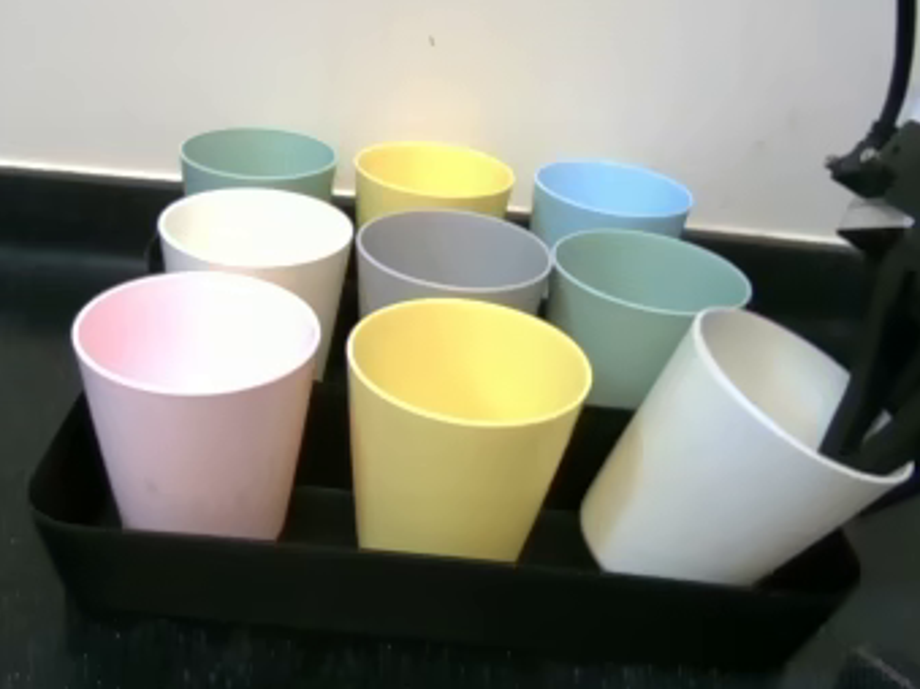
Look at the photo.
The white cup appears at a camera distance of 25 centimetres.
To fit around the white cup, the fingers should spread 6 centimetres.
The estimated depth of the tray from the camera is 28 centimetres.
